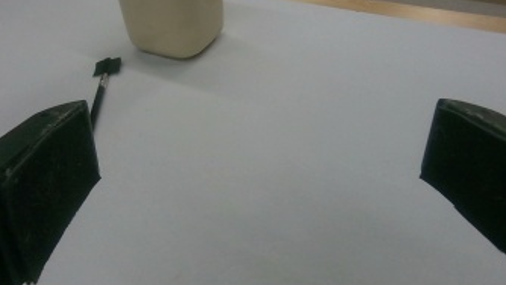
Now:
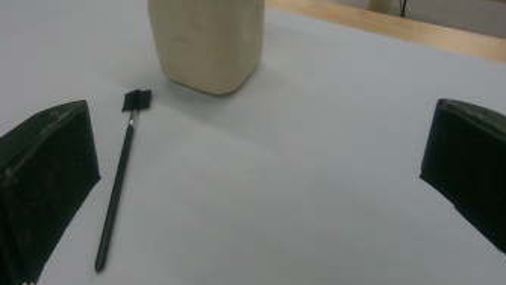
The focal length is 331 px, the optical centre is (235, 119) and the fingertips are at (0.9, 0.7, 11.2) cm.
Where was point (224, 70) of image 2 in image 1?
[187, 33]
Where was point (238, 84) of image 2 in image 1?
[201, 48]
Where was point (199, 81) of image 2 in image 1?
[164, 46]
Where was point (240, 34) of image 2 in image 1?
out of view
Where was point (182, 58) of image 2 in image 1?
[147, 23]
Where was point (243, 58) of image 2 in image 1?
[204, 22]
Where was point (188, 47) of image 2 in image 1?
[152, 11]
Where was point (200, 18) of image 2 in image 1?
out of view
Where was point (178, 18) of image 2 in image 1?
out of view
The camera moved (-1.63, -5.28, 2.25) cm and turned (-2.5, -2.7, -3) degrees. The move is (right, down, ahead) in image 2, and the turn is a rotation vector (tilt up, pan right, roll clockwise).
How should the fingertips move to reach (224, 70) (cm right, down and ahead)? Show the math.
Match in image 1: (187, 33)
Lens distortion: small
Corrected for the turn = (187, 33) rotated by (2.5, 2.7, 3) degrees = (207, 16)
Parallax in y = 16 - 70 = -54 px
Pixels from centre = 16 - 119 = -103 px
Depth = (focal length * move down - pixels from centre * move ahead) / parallax = (331 * (-5.28) - (-103) * 2.25) / (-54) = (-1747.68 - (-231.75)) / (-54) = -1515.93 / (-54) = 28.1 cm
Right of the camera = (x - centre x) * depth / focal length = (224 - 235) * 28.1 / 331 = -0.9 cm
Down from the camera = (y - centre y) * depth / focal length = (70 - 119) * 28.1 / 331 = -4.2 cm
Offset = (right, down, depth) - fingertips = (-0.9, -4.2, 28.1) - (0.9, 0.7, 11.2) = (-1.8, -4.9, 16.9) cm
Between the fingers? no
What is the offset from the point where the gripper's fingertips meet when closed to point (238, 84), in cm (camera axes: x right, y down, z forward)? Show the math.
Match in image 1: (201, 48)
Lens distortion: small
Corrected for the turn = (201, 48) rotated by (2.5, 2.7, 3) degrees = (221, 32)
Parallax in y = 32 - 84 = -52 px
Pixels from centre = 32 - 119 = -87 px
Depth = (focal length * move down - pixels from centre * move ahead) / parallax = (331 * (-5.28) - (-87) * 2.25) / (-52) = (-1747.68 - (-195.75)) / (-52) = -1551.93 / (-52) = 29.8 cm
Right of the camera = (x - centre x) * depth / focal length = (238 - 235) * 29.8 / 331 = 0.3 cm
Down from the camera = (y - centre y) * depth / focal length = (84 - 119) * 29.8 / 331 = -3.2 cm
Offset = (right, down, depth) - fingertips = (0.3, -3.2, 29.8) - (0.9, 0.7, 11.2) = (-0.6, -3.9, 18.6) cm
Between the fingers? no
